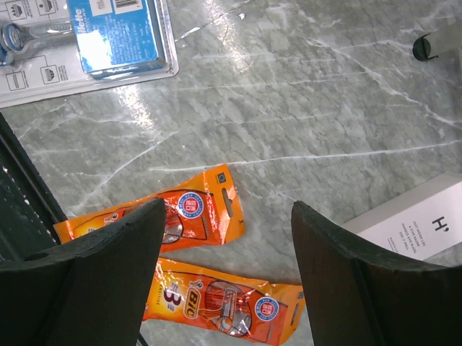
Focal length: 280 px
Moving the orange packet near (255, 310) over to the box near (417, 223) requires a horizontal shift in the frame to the right.
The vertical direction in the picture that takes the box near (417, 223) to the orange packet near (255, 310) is down.
